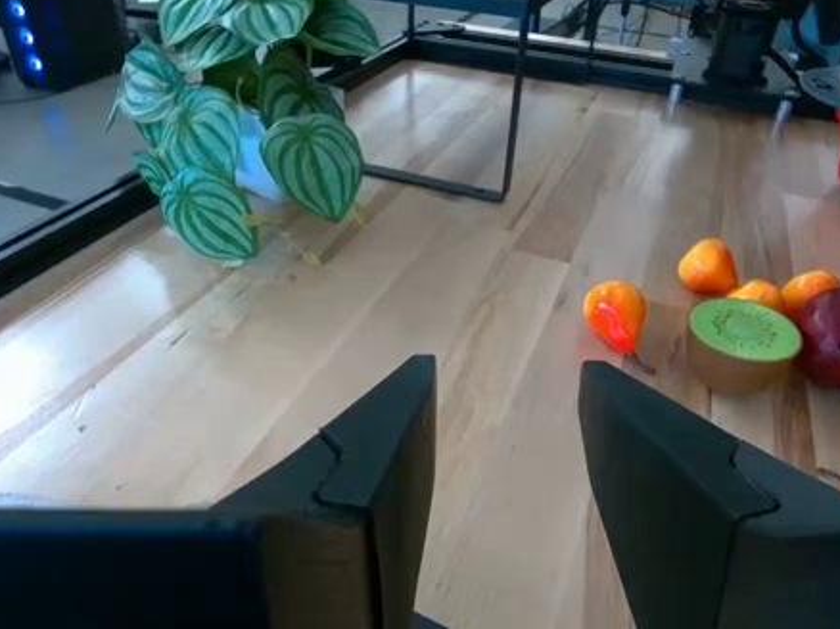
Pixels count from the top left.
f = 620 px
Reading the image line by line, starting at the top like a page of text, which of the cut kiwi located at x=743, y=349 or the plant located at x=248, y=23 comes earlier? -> the plant
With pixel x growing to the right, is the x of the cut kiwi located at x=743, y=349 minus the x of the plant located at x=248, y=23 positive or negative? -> positive
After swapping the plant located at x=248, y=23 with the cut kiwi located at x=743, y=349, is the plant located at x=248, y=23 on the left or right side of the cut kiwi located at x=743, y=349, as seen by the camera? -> right
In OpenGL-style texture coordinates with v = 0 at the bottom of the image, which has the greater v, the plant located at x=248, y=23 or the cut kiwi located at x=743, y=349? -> the plant
